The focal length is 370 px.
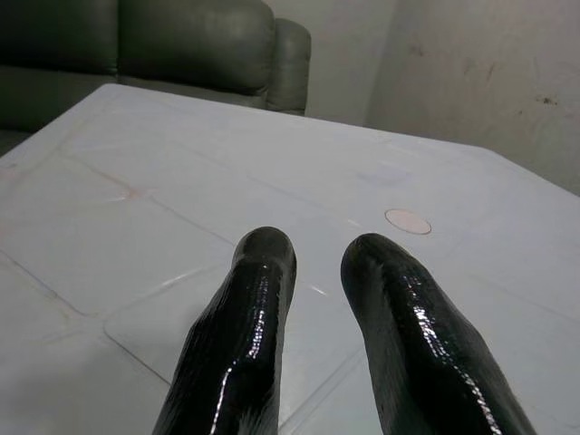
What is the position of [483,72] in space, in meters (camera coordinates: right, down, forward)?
(0.505, -0.384, 0.972)

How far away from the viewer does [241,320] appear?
6.1cm

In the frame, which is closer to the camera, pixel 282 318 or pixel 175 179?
pixel 282 318

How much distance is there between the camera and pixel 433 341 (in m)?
0.061

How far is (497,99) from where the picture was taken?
3.039 ft

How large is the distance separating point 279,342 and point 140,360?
146mm

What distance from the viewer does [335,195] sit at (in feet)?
1.343

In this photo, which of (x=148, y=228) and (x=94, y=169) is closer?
(x=148, y=228)

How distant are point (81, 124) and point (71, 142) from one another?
67mm

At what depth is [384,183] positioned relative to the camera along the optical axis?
476 millimetres

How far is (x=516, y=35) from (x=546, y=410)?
969 millimetres

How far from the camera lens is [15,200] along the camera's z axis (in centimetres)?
27.7

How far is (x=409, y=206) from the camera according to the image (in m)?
0.424

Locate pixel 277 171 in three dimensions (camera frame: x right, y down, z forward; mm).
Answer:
(-20, -52, 436)

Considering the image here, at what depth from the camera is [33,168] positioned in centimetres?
32.8

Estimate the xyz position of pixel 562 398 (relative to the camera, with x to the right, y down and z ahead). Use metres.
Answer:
(0.160, 0.110, 0.217)

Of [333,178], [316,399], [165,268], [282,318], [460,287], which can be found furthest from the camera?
[333,178]

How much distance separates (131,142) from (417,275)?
42.2cm

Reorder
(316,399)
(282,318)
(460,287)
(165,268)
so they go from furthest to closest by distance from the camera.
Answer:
(460,287), (165,268), (316,399), (282,318)

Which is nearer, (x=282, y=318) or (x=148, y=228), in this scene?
(x=282, y=318)

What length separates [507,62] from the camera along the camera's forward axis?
2.987 feet

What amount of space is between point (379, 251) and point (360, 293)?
1.2 cm
